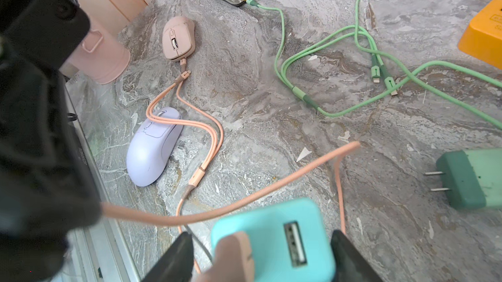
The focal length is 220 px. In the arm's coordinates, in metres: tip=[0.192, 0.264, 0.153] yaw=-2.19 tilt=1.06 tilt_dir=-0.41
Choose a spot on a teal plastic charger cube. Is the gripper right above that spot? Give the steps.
Teal plastic charger cube: at (315, 252)
Spot straight below the gripper: (264, 244)
Offset right in the image ~ 0.023 m
Offset up in the image ~ -0.003 m
Image right, in the arm's axes = (cos(yaw), sin(yaw)) = (cos(-2.19), sin(-2.19)) = (-0.580, -0.814)
Image up, in the arm's axes = (-sin(yaw), cos(yaw)) = (0.814, -0.580)
Move = offset right * image right + offset up * image up = 0.023 * (-0.580, -0.814) + (-0.003) * (0.814, -0.580) = (-0.016, -0.017) m
Goal = tip + move = (0.192, 0.264) + (-0.016, -0.017) = (0.176, 0.247) m
Length of the move = sqrt((-0.016)**2 + (-0.017)**2) = 0.023 m
Lined up (within 0.02 m)? 0.023 >= 0.02, so no
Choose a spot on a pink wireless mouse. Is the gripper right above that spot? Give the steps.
Pink wireless mouse: at (178, 39)
Spot straight below the gripper: (264, 244)
Offset right in the image ~ -0.201 m
Offset up in the image ~ 0.317 m
Image right, in the arm's axes = (cos(yaw), sin(yaw)) = (cos(-2.19), sin(-2.19)) = (-0.580, -0.814)
Image up, in the arm's axes = (-sin(yaw), cos(yaw)) = (0.814, -0.580)
Move = offset right * image right + offset up * image up = -0.201 * (-0.580, -0.814) + 0.317 * (0.814, -0.580) = (0.375, -0.020) m
Goal = tip + move = (0.192, 0.264) + (0.375, -0.020) = (0.567, 0.244) m
Length of the move = sqrt(0.375**2 + (-0.020)**2) = 0.376 m
Lined up (within 0.02 m)? 0.376 >= 0.02, so no
